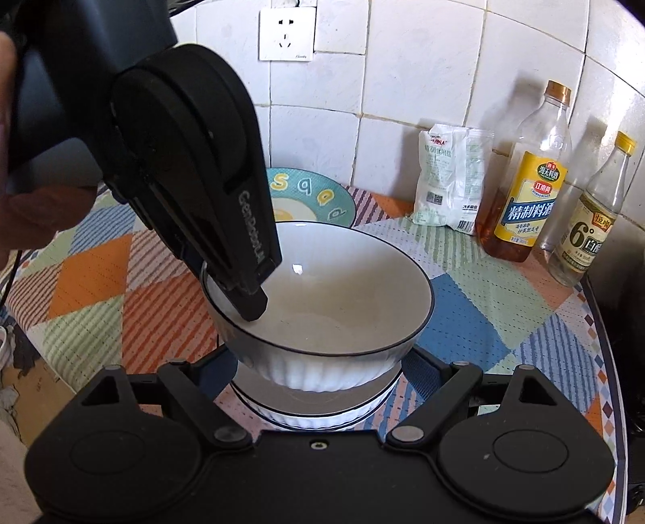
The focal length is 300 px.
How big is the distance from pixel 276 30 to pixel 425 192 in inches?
13.06

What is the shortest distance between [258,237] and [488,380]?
0.284 feet

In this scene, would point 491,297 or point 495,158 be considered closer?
point 491,297

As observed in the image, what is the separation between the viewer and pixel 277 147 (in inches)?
18.71

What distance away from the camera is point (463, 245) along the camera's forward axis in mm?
390

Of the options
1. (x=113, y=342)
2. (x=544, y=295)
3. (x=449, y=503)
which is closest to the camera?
(x=449, y=503)

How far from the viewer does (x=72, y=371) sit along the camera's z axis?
21.2cm

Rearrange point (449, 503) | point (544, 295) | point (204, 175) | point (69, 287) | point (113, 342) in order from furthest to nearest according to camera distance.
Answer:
point (544, 295) → point (69, 287) → point (113, 342) → point (204, 175) → point (449, 503)

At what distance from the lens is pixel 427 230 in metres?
0.405

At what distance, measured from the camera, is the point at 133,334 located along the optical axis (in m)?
0.254

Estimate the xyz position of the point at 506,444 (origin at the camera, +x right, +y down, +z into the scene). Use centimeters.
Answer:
(3.7, 3.3, 4.5)

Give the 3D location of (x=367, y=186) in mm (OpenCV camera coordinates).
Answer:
(75, -151, 468)

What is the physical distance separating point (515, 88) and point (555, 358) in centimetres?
34.7

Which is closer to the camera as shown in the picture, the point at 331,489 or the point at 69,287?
the point at 331,489

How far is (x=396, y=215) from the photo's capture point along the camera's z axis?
0.429m

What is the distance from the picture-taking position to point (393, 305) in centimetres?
12.9

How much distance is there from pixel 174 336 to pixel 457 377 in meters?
0.257

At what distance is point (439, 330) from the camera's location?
0.924ft

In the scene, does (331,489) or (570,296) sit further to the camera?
(570,296)

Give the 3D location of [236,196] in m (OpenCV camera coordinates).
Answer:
(-0.022, -0.021, 0.073)

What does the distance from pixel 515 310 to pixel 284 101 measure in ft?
1.477

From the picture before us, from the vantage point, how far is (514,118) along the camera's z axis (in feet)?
0.993

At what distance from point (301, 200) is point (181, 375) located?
34.4 cm
